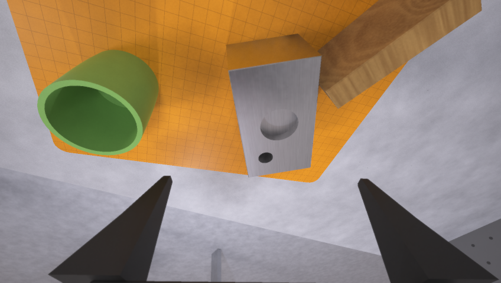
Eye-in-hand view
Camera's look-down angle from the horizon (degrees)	49
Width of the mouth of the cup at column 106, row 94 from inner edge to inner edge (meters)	0.052
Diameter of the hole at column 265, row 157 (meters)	0.013
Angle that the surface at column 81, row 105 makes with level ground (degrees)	88
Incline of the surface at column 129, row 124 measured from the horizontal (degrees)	88
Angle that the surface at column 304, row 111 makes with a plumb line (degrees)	90
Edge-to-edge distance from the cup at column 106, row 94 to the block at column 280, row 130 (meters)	0.063
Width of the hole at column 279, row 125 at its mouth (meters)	0.030
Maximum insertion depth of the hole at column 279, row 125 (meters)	0.007
